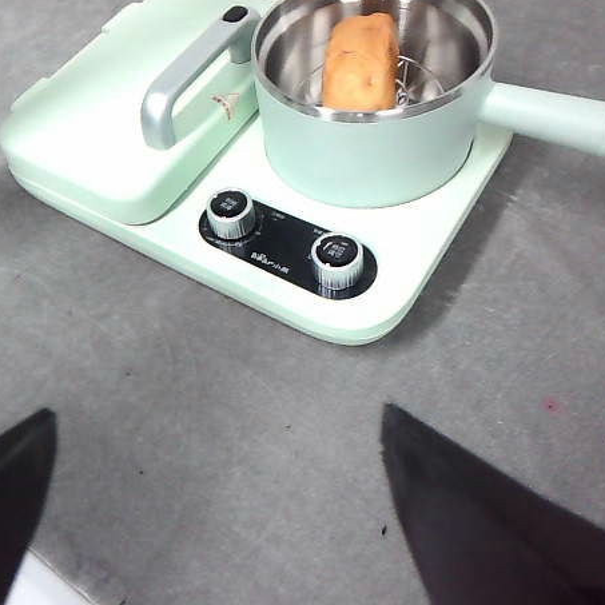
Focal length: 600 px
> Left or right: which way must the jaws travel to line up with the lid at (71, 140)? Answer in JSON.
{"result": "left"}
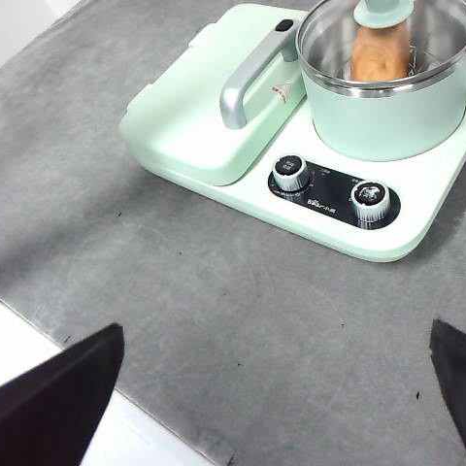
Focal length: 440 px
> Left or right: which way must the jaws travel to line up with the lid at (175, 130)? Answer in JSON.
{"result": "left"}
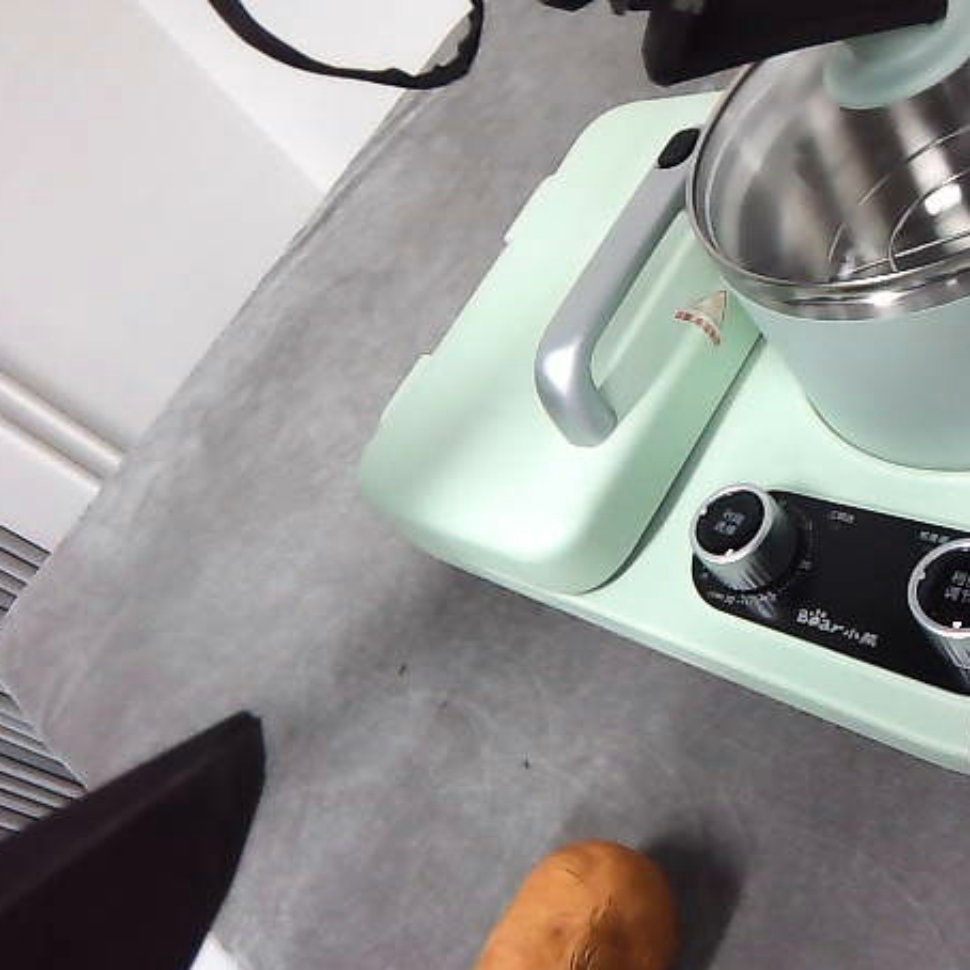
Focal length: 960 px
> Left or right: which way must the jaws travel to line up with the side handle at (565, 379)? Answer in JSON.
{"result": "left"}
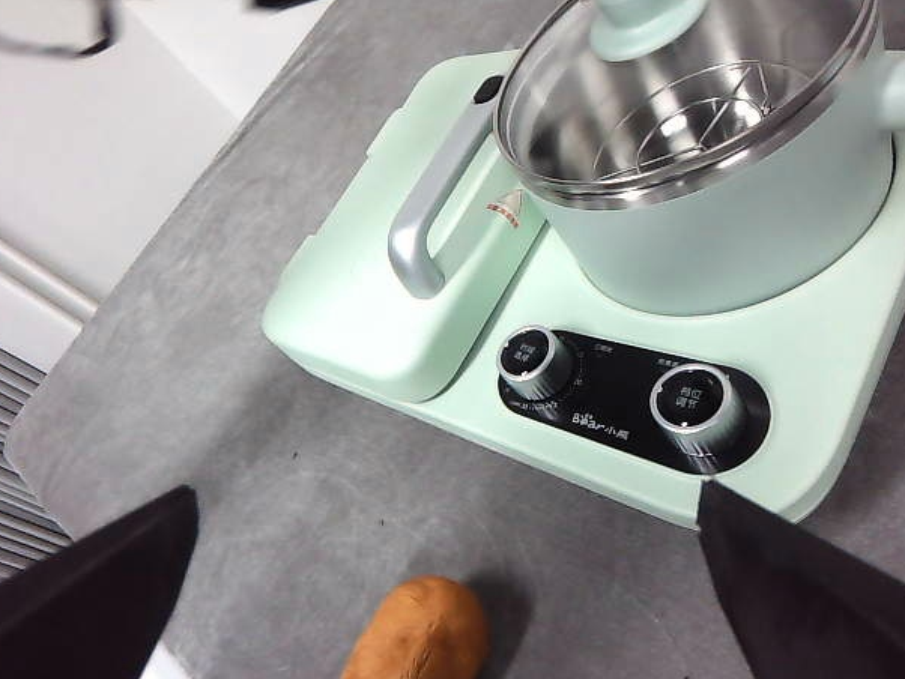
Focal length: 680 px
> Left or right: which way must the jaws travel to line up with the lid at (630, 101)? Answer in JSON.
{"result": "right"}
